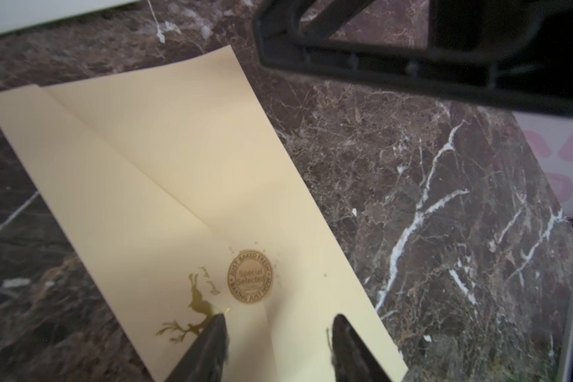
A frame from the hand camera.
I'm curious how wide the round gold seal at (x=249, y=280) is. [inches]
0.9 inches

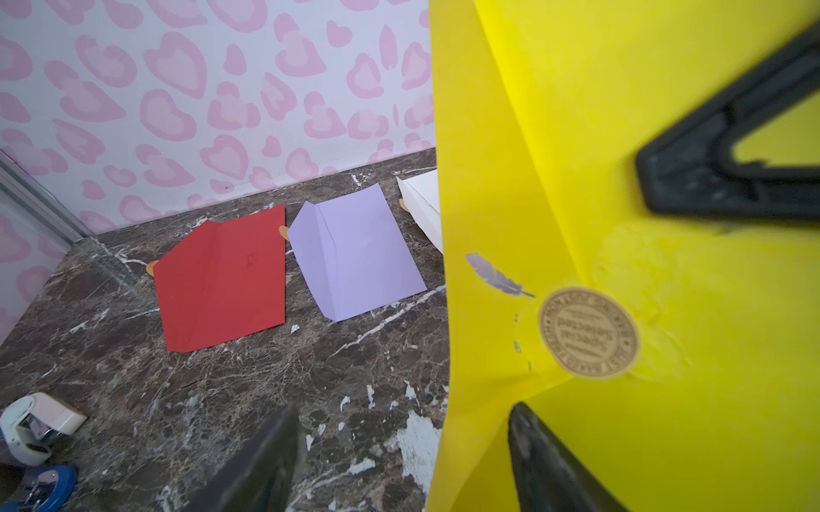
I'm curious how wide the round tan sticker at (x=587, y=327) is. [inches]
0.8 inches

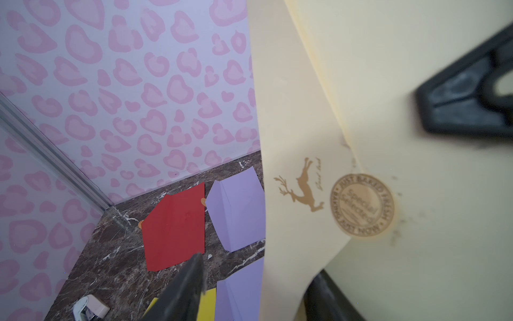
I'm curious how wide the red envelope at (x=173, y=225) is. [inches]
6.3 inches

